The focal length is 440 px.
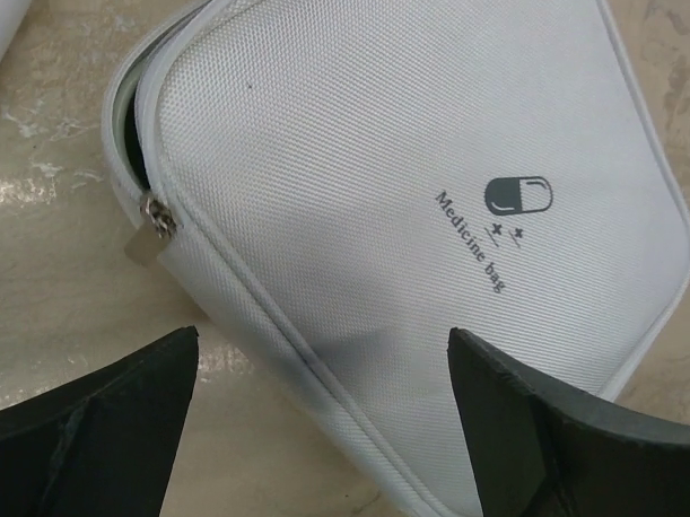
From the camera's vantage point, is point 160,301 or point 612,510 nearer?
point 612,510

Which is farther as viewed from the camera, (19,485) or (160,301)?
(160,301)

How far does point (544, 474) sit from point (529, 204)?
0.493 feet

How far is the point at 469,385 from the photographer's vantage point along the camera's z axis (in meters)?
0.126

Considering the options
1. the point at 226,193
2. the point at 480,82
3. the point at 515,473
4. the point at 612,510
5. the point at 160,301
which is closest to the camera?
the point at 612,510

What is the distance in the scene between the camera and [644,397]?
0.410 m

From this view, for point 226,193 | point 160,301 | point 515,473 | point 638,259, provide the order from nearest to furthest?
point 515,473 < point 226,193 < point 160,301 < point 638,259

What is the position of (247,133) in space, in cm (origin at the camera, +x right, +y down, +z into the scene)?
(-3.2, -4.2, 14.7)

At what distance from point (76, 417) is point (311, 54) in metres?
0.134

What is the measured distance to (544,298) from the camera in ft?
0.684

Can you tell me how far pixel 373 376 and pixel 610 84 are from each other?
208mm

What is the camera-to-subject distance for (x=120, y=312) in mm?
213

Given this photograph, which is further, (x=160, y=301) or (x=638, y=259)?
(x=638, y=259)

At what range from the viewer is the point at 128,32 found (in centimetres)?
20.9

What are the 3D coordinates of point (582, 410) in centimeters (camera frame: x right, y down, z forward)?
(4.4, 2.8, 8.0)

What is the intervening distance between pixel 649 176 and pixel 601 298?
8.4cm

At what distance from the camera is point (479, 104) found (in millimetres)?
194

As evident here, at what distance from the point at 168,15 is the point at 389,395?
207 millimetres

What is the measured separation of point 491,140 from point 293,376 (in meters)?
0.133

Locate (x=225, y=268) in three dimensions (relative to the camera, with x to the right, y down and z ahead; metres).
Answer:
(-0.040, 0.003, 0.146)

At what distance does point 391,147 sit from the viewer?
0.566 feet

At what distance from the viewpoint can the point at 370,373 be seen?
171 millimetres

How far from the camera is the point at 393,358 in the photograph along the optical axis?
175 millimetres
